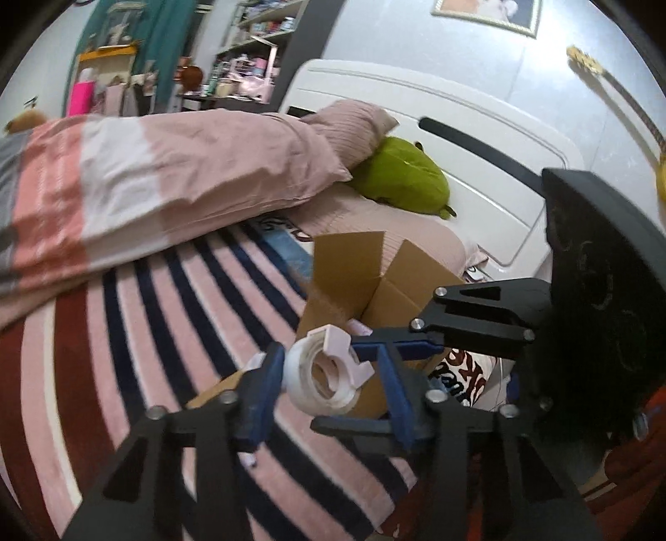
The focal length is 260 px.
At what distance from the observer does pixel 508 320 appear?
115 millimetres

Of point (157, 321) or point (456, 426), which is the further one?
point (157, 321)

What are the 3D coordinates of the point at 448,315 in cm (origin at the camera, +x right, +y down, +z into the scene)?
(6.3, 1.8, 12.7)

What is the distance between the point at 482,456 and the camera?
0.064m

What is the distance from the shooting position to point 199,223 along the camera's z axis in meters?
0.437

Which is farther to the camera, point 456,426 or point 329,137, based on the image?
point 329,137

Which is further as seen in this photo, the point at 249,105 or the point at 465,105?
the point at 249,105

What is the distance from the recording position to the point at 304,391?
0.383ft

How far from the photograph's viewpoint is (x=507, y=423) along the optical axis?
0.062 m

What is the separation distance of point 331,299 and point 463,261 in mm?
455

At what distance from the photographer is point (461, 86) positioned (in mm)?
628

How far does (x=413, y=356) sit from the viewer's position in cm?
12.3

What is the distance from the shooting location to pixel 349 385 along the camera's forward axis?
127mm

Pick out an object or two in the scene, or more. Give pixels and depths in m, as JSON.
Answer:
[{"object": "white headboard", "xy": [479, 137], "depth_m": 0.647}, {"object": "white plastic cutter clip", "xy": [333, 339], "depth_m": 0.128}, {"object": "green plush toy", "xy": [399, 174], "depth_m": 0.681}, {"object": "open cardboard box", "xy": [349, 266], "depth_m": 0.340}, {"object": "striped blanket", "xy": [145, 317], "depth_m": 0.311}]

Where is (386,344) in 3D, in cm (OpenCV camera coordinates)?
(2.6, 3.0, 11.9)

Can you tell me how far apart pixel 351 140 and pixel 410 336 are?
61.5 centimetres

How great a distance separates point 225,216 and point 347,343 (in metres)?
0.443

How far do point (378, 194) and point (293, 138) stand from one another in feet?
1.055
